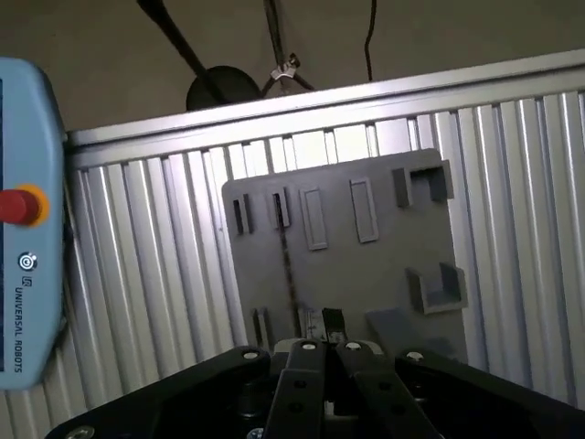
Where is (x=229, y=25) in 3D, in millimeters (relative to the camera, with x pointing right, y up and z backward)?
(-193, 605, -1095)

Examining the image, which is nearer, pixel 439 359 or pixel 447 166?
pixel 439 359

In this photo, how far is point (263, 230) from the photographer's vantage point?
0.338 metres

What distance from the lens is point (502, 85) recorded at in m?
0.335

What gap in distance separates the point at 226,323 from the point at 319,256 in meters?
0.113

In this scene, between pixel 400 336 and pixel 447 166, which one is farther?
pixel 447 166

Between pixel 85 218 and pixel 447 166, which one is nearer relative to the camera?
pixel 447 166

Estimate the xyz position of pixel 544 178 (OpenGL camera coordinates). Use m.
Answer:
(0.238, 0.042, -0.339)

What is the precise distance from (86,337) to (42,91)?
9.10 inches

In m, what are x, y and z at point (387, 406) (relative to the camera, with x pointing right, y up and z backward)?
(0.021, -0.041, -0.081)

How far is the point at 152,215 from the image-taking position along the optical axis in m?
0.349

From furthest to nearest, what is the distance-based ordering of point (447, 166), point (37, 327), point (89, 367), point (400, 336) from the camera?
point (89, 367)
point (37, 327)
point (447, 166)
point (400, 336)

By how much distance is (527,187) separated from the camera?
34.0 centimetres

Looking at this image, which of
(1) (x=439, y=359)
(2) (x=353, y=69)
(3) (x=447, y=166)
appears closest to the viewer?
(1) (x=439, y=359)

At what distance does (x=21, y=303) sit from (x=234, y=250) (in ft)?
0.633

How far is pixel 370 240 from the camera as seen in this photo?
329 mm

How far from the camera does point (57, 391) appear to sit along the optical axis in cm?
36.0

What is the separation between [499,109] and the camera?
33.7 centimetres

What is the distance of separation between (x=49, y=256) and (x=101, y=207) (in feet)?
0.206

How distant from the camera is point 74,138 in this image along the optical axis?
0.343 m

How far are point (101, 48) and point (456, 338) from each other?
4.117 ft

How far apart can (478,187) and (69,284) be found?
409 millimetres

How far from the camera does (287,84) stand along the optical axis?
87.9 cm
